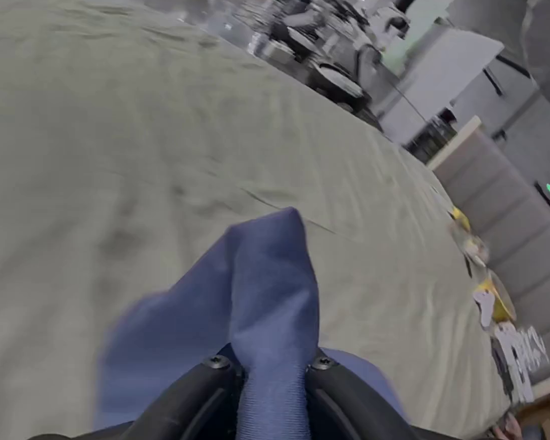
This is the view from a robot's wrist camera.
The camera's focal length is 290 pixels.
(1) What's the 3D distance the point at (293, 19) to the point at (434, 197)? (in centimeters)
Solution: Around 365.2 centimeters.
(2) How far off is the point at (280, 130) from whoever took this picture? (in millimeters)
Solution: Around 611 millimeters.
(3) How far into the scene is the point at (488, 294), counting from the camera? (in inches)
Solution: Around 26.2 inches.
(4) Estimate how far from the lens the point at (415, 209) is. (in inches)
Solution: Around 31.6 inches.
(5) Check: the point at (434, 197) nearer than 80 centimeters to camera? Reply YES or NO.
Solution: NO.
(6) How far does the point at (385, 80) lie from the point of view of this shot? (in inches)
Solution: Around 149.5 inches.
